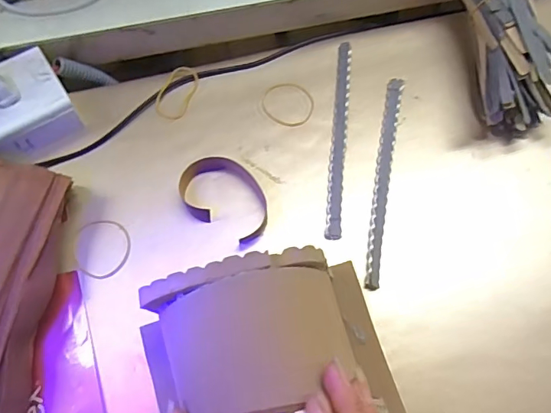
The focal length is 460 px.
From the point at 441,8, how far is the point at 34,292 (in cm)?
41.6

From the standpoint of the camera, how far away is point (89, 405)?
1.056 feet

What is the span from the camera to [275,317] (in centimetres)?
24.3

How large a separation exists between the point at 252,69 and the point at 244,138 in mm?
76

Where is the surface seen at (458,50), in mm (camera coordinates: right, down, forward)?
(173, -147, 430)

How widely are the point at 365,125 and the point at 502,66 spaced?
4.67 inches

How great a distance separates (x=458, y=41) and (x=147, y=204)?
32.5 centimetres

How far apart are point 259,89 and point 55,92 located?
0.17 m

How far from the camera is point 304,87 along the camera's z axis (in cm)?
42.0

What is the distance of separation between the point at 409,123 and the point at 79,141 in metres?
0.29

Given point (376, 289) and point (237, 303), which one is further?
point (376, 289)

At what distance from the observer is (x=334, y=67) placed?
1.398 feet

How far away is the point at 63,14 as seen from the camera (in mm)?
418

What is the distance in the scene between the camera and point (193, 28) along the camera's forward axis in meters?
0.42

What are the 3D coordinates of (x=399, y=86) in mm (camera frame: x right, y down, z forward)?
(112, -108, 411)

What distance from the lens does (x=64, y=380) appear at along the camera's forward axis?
1.076 feet

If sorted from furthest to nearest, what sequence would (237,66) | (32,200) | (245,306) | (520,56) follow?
(237,66) → (520,56) → (32,200) → (245,306)

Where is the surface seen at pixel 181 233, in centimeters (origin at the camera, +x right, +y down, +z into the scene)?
(-7.6, 2.2, 37.0)

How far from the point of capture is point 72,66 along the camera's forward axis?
413 mm

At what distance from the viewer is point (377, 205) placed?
0.37m

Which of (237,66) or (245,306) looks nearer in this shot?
(245,306)

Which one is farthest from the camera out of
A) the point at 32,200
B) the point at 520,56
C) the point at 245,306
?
the point at 520,56
